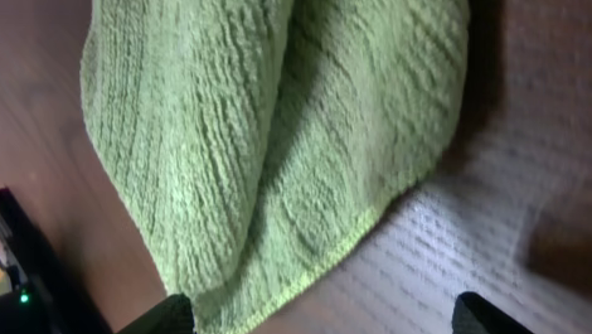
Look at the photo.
**Question:** What's the distance to the point at x=289, y=184 from the camera position?
[a] 13.5 cm
[b] 6.9 cm
**Answer:** a

**Question:** I need to know which of the point at x=314, y=39 and the point at x=425, y=90 is farther from the camera.
[a] the point at x=314, y=39
[b] the point at x=425, y=90
**Answer:** a

**Question:** How far from the camera would you say the point at x=285, y=214 is?
[a] 3.5 cm
[b] 7.0 cm
[c] 13.7 cm
**Answer:** c

**Question:** Give the depth of the point at x=406, y=270 relative to the camera.
[a] 12.4 cm
[b] 7.6 cm
**Answer:** a

**Question:** Is the point at x=412, y=168 or is the point at x=155, y=10 the farther one from the camera?
[a] the point at x=155, y=10
[b] the point at x=412, y=168
**Answer:** a

**Question:** Report the point-to-point distance between the point at x=155, y=10 and the point at x=314, y=39.
[a] 8.5 cm
[b] 18.5 cm
**Answer:** a

